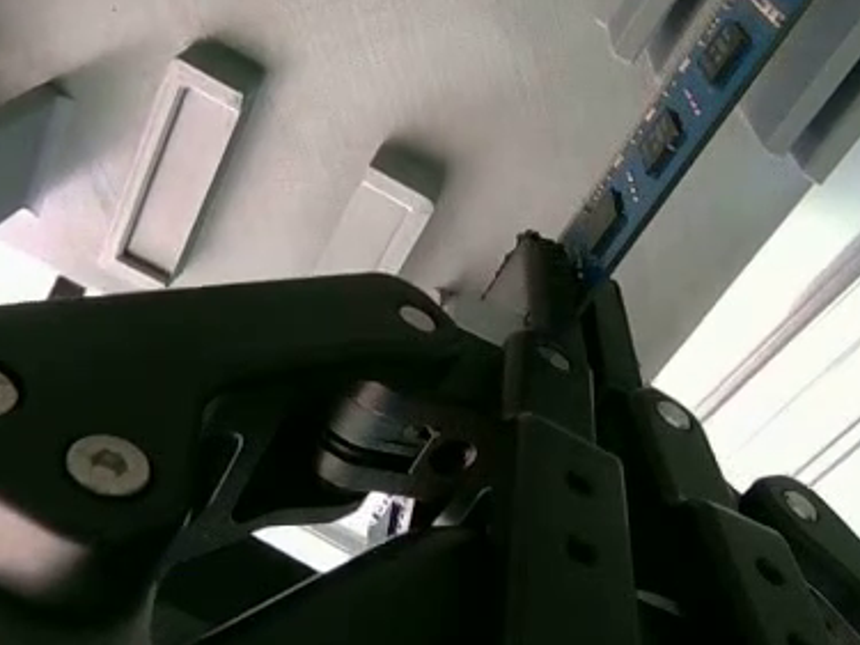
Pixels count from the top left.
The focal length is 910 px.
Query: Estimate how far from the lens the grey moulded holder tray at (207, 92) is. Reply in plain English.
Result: The grey moulded holder tray at (207, 92) is at a depth of 0.20 meters.
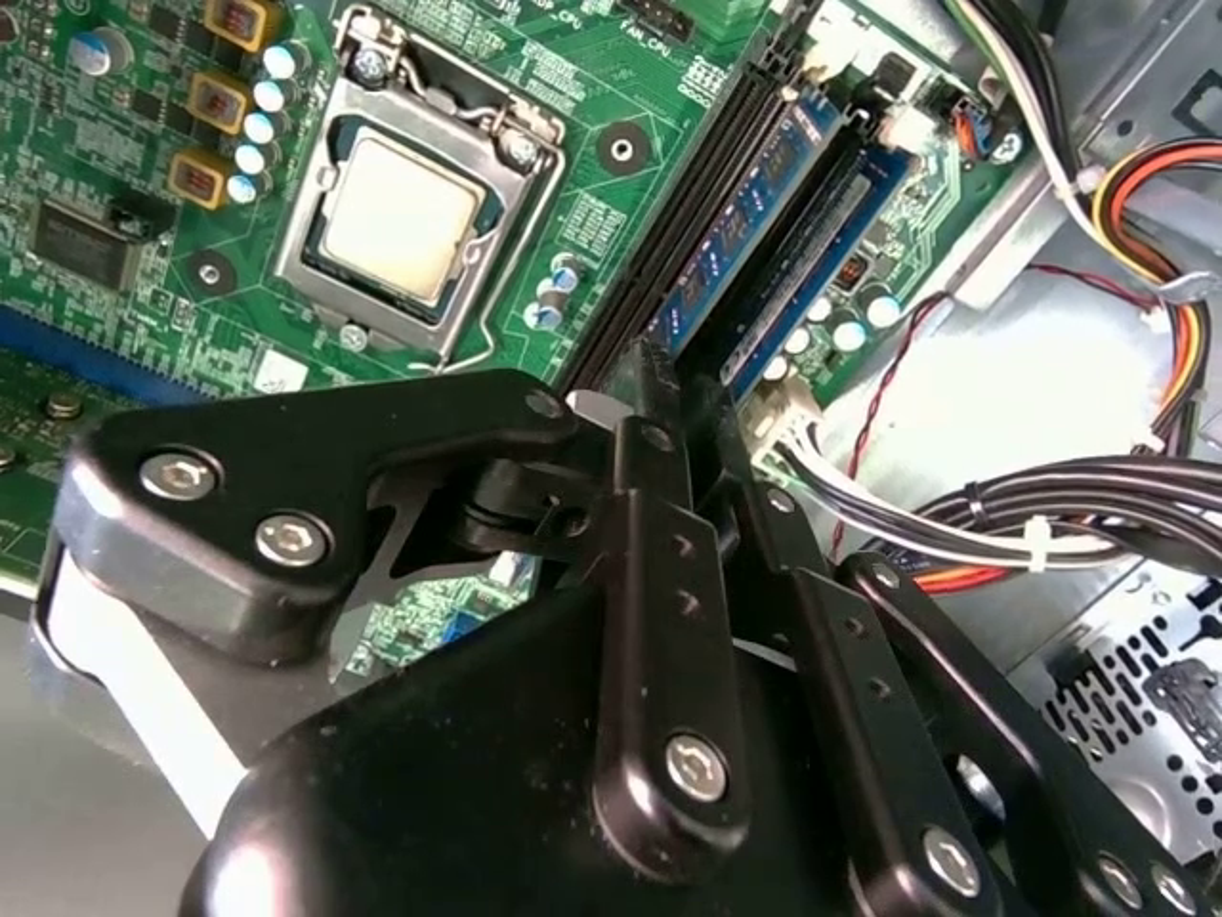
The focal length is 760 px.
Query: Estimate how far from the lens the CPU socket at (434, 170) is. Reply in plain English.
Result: The CPU socket at (434, 170) is at a depth of 0.17 meters.
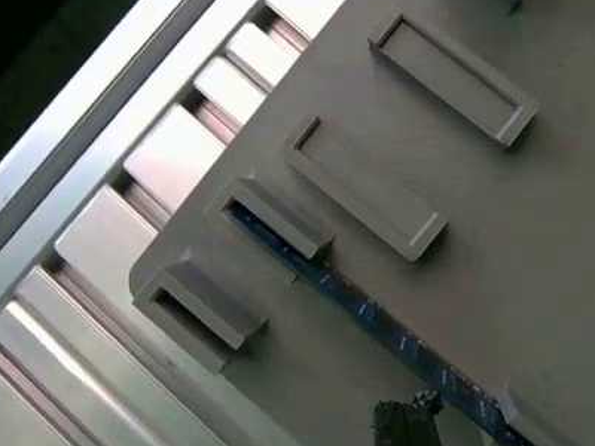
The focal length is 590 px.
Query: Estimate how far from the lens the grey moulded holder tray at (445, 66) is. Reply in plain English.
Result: The grey moulded holder tray at (445, 66) is at a depth of 0.19 meters.
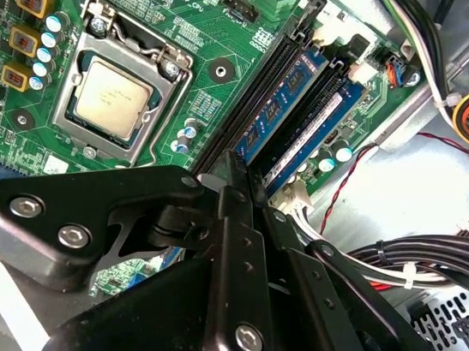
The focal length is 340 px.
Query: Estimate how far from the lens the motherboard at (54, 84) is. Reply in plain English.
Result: The motherboard at (54, 84) is at a depth of 0.16 meters.
